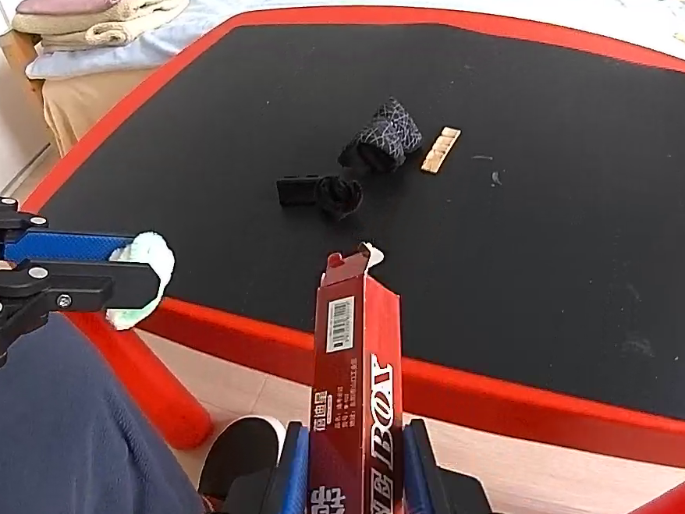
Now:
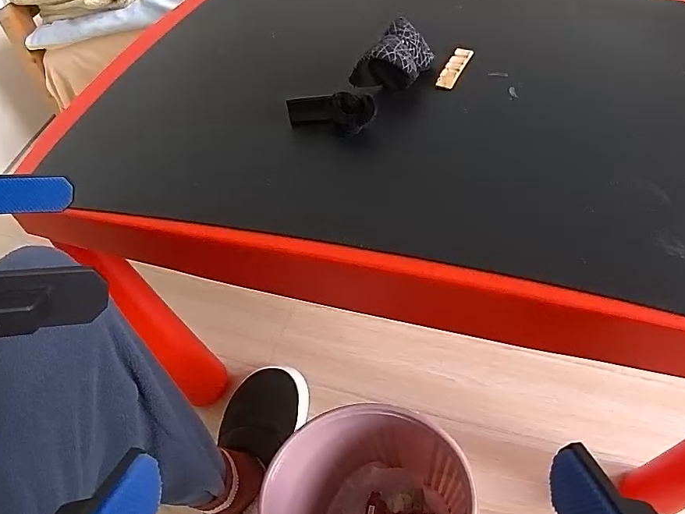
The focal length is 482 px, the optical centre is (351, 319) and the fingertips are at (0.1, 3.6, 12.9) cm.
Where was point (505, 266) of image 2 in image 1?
[476, 365]
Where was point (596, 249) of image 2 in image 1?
[564, 347]
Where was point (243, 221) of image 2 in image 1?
[231, 309]
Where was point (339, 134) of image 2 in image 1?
[326, 218]
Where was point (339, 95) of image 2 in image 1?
[327, 180]
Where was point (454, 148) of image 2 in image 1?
[435, 240]
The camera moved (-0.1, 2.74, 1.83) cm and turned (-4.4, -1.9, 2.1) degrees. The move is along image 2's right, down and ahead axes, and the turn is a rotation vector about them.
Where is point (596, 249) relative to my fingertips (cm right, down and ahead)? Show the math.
Match in image 1: (564, 347)
Lens distortion: too large to triangulate
Depth by eye ≈ 21.6 cm
Right of the camera ≈ 12.2 cm
Down from the camera ≈ -3.5 cm
From the fingertips = (right, down, depth) - fingertips = (12.2, -3.5, 21.6) - (0.1, 3.6, 12.9) = (12.1, -7.1, 8.7) cm
Between the fingers? no
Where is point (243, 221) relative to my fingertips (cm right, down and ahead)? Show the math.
Match in image 1: (231, 309)
Lens distortion: small
Without the rotation = (231, 309) rotated by (4.4, 1.9, -2.1) degrees = (246, 276)
Parallax in y = 276 - 221 = 55 px
Pixels from centre = 276 - 319 = -43 px
Depth = (focal length · move down - pixels from centre · move ahead) / parallax = (482 · 2.74 - (-43) · 1.83) / 55 = (1320.68 - (-78.69)) / 55 = 1399.37 / 55 = 25.4 cm
Right of the camera ≈ -5.9 cm
Down from the camera ≈ -5.4 cm
From the fingertips = (right, down, depth) - fingertips = (-5.9, -5.4, 25.4) - (0.1, 3.6, 12.9) = (-6.0, -9.0, 12.5) cm
Between the fingers? no
